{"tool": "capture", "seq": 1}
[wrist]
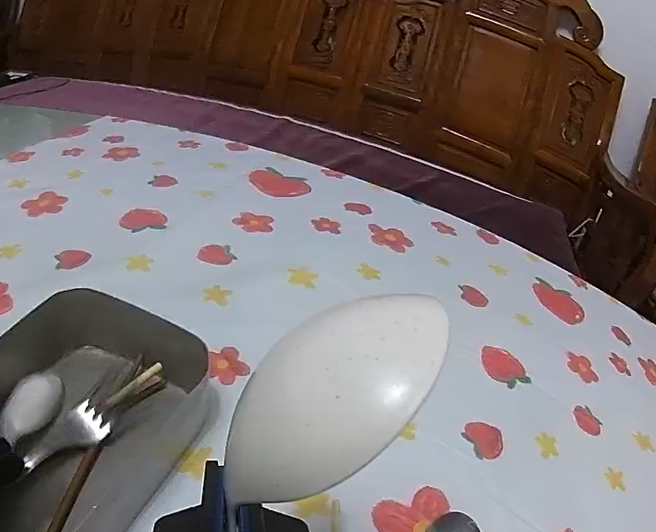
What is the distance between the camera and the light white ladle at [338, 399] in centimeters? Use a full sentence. The light white ladle at [338, 399] appears at a camera distance of 10cm.
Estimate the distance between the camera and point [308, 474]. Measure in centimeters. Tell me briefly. Point [308, 474] has a depth from the camera of 10cm.
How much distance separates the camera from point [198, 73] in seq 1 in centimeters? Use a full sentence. As far as I can tell, point [198, 73] in seq 1 is 133cm from the camera.
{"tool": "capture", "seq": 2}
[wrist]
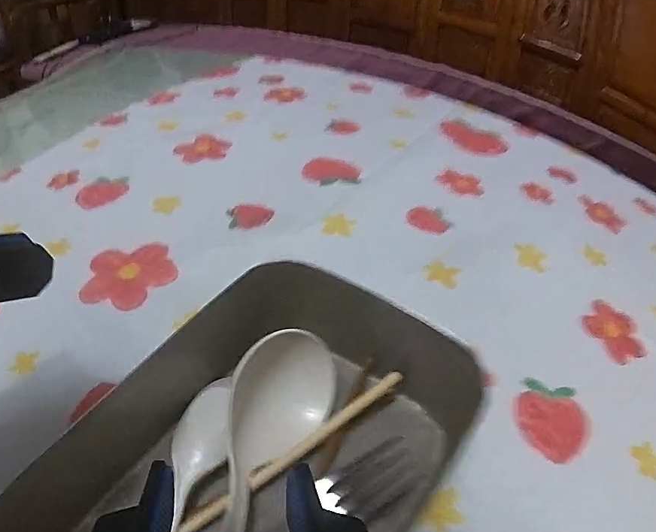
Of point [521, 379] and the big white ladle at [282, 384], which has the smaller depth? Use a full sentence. Comparing point [521, 379] with the big white ladle at [282, 384], the nearer to the camera is the big white ladle at [282, 384].
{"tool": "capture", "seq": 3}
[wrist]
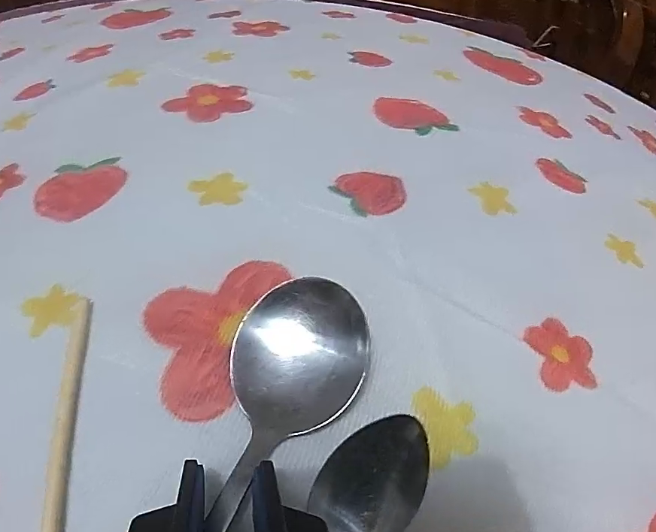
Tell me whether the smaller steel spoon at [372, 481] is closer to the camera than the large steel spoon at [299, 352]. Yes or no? Yes
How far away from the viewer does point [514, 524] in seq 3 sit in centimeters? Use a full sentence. Along the camera's viewing axis, point [514, 524] in seq 3 is 12cm out.
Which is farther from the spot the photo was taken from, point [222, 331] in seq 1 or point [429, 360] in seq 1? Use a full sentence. Of point [222, 331] in seq 1 and point [429, 360] in seq 1, the more remote from the camera is point [222, 331] in seq 1.
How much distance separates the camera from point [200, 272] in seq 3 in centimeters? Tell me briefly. The camera is separated from point [200, 272] in seq 3 by 17cm.
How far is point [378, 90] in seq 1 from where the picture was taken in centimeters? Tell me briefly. Point [378, 90] in seq 1 appears at a camera distance of 122cm.
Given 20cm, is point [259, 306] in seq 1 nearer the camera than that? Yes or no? No
